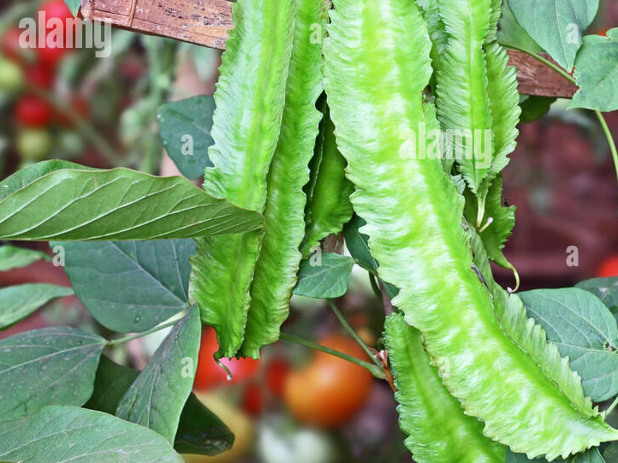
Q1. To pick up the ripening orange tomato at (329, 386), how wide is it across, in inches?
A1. ~2.3 in

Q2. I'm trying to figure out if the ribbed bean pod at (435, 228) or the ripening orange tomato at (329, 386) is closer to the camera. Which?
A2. the ribbed bean pod

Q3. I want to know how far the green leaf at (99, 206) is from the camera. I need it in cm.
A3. ~35.0 cm

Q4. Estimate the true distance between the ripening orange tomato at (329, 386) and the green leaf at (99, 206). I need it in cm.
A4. ~41.3 cm

